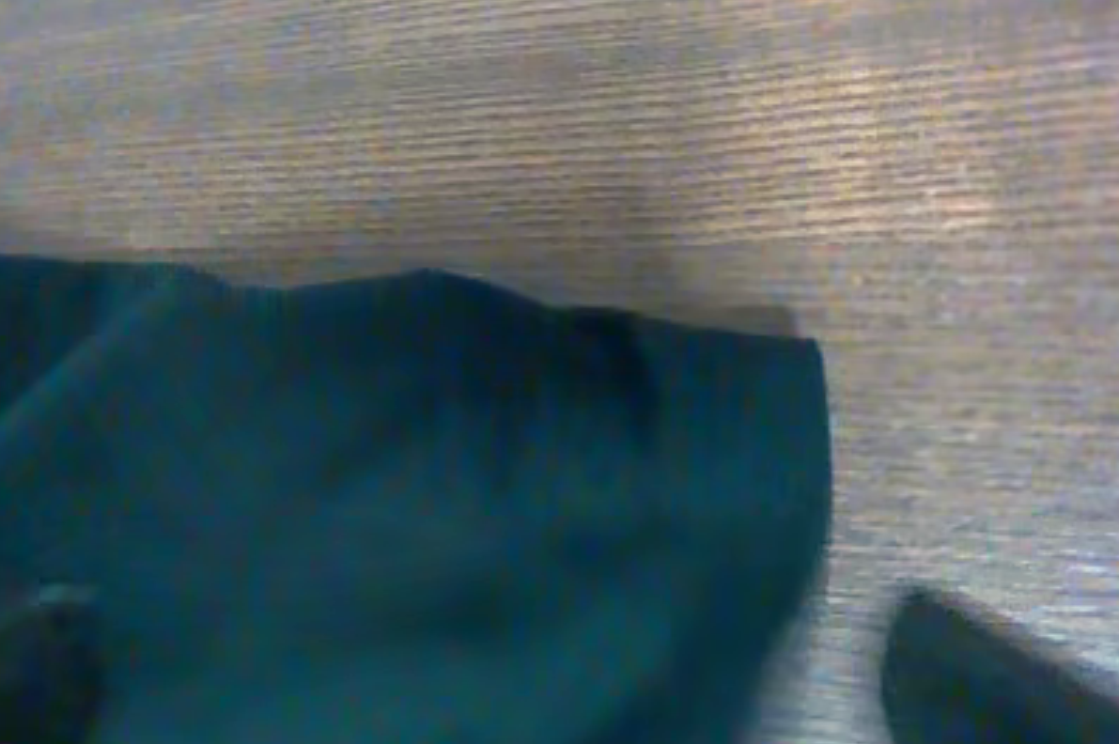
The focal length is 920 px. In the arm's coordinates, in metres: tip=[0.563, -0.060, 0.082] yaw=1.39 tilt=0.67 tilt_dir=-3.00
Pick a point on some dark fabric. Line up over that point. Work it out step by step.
Dark fabric: at (429, 508)
Going straight down, the gripper lands at: (586, 570)
Error right in the picture ≈ -0.030 m
Error up in the picture ≈ 0.011 m
Picture right, in the arm's axes = (cos(yaw), sin(yaw)) = (cos(1.39), sin(1.39)) = (0.180, 0.984)
Picture up, in the arm's axes = (-sin(yaw), cos(yaw)) = (-0.984, 0.180)
Move = error right × picture right + error up × picture up = -0.030 × (0.180, 0.984) + 0.011 × (-0.984, 0.180) = (-0.016, -0.028) m
Goal = tip + move = (0.563, -0.060) + (-0.016, -0.028) = (0.547, -0.088) m
Length of the move = √((-0.016)² + (-0.028)²) = 0.032 m
Lined up already (within 0.02 m)? 0.032 ≥ 0.02, so no
